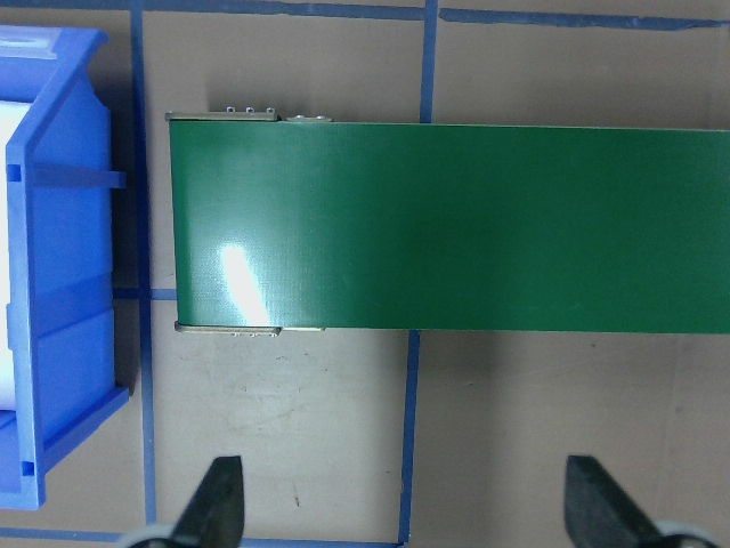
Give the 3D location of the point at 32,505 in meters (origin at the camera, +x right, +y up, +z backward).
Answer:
(-0.220, -0.150, -0.345)

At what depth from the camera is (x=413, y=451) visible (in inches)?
19.26

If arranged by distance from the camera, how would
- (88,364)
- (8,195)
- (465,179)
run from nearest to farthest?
(8,195)
(465,179)
(88,364)

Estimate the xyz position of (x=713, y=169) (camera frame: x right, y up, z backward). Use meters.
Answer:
(0.249, 0.077, -0.380)

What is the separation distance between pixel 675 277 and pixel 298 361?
0.312 meters

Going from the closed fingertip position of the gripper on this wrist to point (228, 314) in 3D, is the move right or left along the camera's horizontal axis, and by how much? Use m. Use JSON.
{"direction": "left", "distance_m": 0.117}

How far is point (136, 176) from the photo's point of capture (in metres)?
0.450

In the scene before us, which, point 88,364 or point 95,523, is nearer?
point 88,364

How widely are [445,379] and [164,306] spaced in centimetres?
25.9

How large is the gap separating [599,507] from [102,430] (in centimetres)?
47.8

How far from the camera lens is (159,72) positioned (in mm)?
437

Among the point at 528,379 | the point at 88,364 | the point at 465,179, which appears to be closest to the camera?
the point at 465,179

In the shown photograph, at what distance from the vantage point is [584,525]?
13.3cm

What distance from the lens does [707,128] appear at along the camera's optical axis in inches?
17.48

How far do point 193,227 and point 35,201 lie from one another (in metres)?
0.099

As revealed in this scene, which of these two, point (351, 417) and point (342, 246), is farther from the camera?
point (351, 417)

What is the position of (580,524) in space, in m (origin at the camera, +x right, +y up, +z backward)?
(0.054, -0.064, -0.135)

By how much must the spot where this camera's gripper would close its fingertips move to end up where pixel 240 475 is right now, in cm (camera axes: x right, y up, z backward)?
(-4.7, 0.4, 1.7)

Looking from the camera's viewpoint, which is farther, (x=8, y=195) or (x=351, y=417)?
(x=351, y=417)

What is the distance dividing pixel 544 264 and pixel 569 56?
0.181m

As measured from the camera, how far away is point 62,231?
372mm

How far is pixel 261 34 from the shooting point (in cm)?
43.2

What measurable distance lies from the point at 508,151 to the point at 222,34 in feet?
0.820

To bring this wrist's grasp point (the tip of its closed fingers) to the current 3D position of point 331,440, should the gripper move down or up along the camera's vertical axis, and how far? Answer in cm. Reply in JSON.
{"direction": "down", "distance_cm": 9.3}

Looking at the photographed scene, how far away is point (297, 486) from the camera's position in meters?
0.494

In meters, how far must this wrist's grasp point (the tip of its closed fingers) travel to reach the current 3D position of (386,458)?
0.348

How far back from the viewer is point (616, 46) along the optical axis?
0.434 metres
